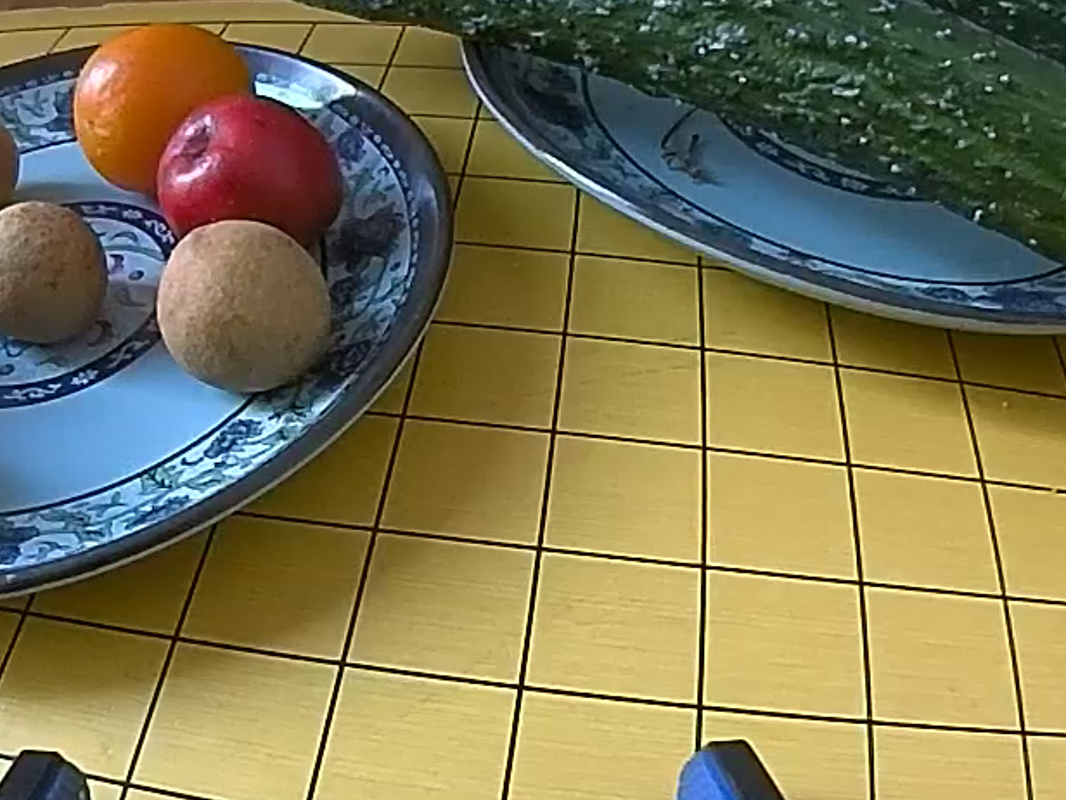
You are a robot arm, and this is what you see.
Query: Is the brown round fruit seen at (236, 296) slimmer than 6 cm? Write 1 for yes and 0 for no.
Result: 1
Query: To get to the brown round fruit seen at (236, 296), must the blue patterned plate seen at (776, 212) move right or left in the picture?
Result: left
